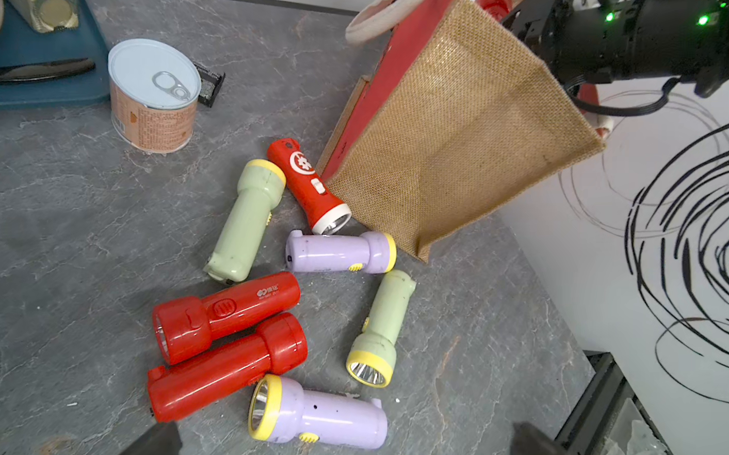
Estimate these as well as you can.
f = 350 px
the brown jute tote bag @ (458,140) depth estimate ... 36cm
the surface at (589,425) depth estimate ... 50cm
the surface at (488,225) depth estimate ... 59cm
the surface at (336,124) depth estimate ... 50cm
